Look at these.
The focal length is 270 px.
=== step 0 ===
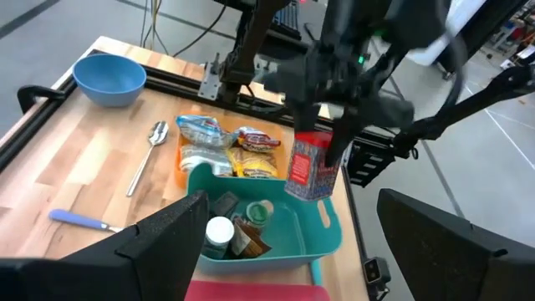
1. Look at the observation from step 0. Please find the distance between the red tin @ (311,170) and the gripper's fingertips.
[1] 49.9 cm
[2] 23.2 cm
[2] 23.2 cm
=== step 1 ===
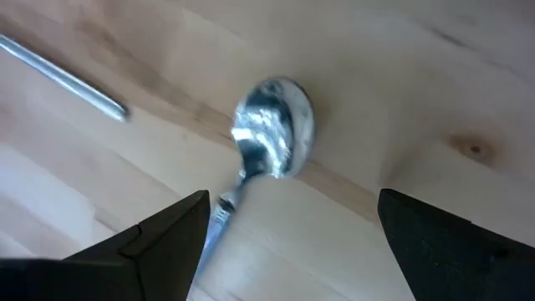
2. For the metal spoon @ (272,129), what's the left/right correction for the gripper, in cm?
Left 0.9 cm
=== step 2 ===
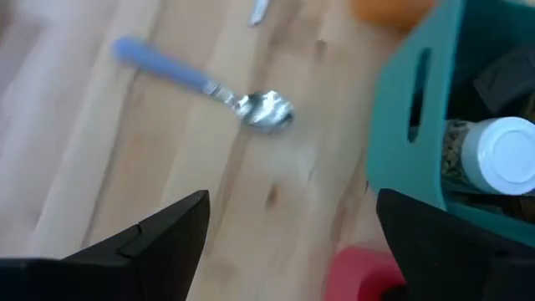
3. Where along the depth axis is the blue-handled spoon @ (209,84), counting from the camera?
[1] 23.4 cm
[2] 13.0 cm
[1] 23.4 cm
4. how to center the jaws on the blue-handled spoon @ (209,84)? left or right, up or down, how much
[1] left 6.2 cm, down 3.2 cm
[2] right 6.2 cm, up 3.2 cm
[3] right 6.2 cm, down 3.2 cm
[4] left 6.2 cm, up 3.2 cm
[4] left 6.2 cm, up 3.2 cm
